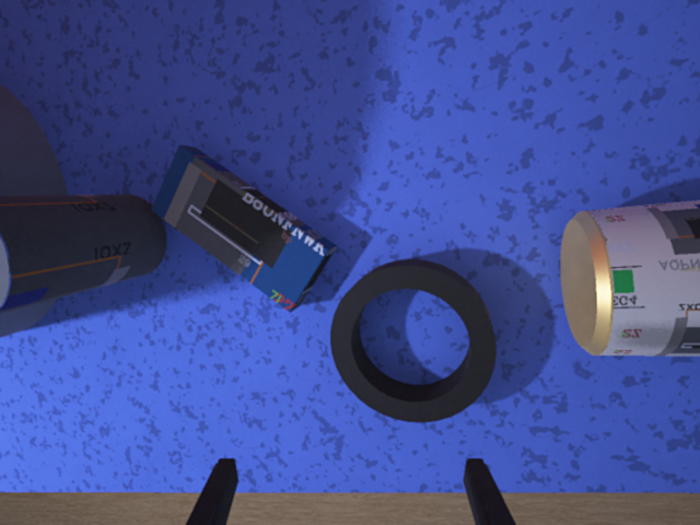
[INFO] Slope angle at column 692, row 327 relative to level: 20 degrees
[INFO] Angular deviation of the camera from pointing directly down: 19 degrees
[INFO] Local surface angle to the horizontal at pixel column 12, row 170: 89 degrees
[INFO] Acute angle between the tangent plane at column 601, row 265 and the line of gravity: 40 degrees
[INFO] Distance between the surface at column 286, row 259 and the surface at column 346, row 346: 2.8 in
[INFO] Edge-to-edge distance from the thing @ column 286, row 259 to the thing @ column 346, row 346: 1.0 in
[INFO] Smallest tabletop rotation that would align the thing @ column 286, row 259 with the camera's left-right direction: 33 degrees
